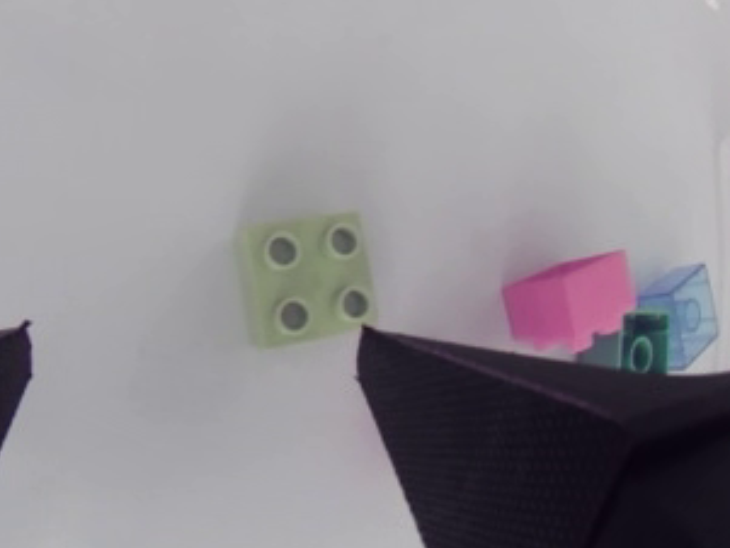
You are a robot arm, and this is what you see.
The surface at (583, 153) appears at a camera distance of 21 centimetres.
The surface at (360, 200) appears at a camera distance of 17 centimetres.
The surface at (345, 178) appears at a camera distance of 17 centimetres.
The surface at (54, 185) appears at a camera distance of 13 centimetres.
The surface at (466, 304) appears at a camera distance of 18 centimetres.
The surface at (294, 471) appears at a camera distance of 15 centimetres.
